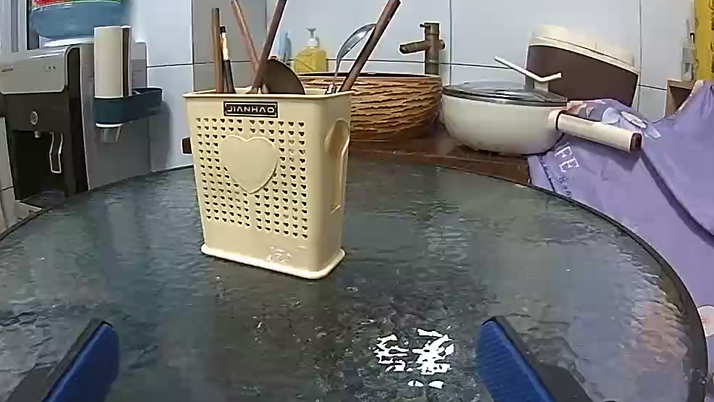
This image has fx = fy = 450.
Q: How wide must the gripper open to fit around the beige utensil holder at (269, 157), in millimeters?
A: about 137 mm
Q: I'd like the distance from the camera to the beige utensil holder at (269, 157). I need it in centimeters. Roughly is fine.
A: about 36 cm
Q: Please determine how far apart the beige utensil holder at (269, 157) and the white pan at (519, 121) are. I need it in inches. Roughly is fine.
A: about 24 in
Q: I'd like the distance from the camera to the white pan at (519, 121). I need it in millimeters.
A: about 773 mm
